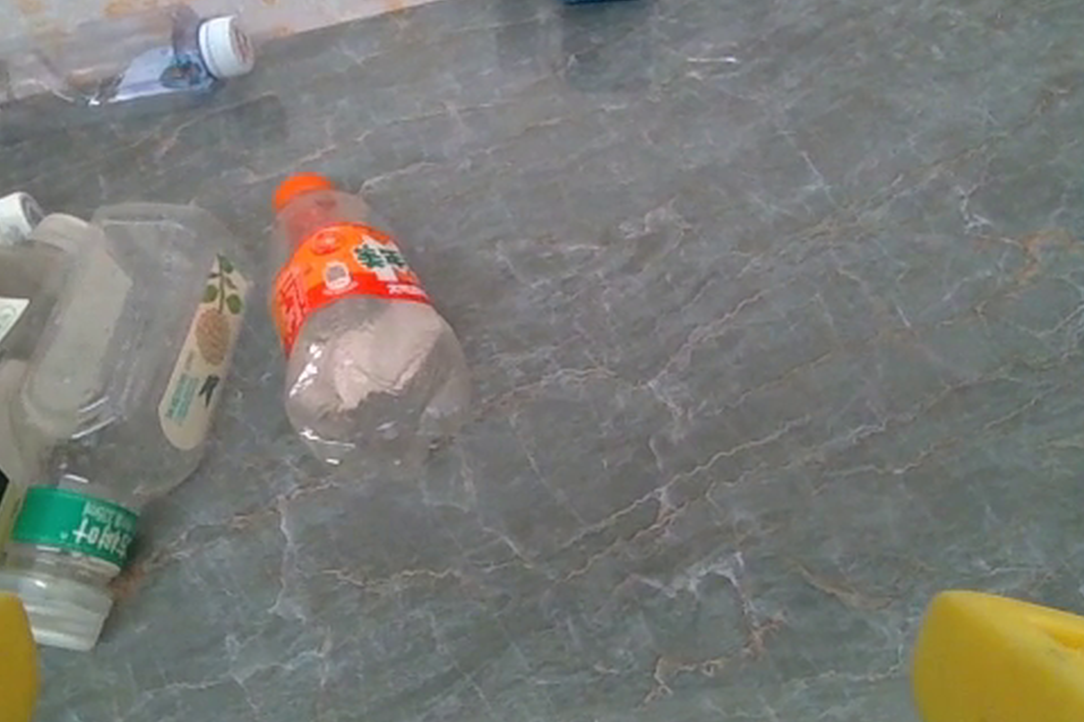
If some code reports x(the green-capped bottle at column 148, row 363) < x(the orange-label bottle at column 349, row 331) for this photo, which way across the image, right or left, does its x-axis run?
Answer:
right
Looking at this photo, which side of the orange-label bottle at column 349, row 331 holds the green-capped bottle at column 148, row 363, left or right?
Answer:
left
